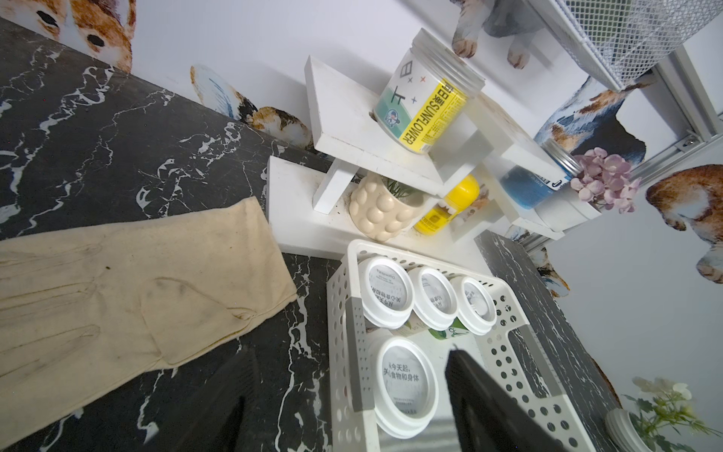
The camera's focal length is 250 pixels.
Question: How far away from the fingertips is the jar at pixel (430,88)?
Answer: ~0.234 m

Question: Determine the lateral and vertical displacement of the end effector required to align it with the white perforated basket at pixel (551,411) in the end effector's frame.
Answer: 0.252 m right / 0.262 m down

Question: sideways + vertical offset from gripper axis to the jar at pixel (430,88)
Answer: 0.073 m right / 0.085 m up

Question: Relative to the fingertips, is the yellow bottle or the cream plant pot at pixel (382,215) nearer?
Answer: The cream plant pot

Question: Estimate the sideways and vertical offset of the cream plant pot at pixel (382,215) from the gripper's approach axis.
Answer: 0.040 m right / 0.066 m down

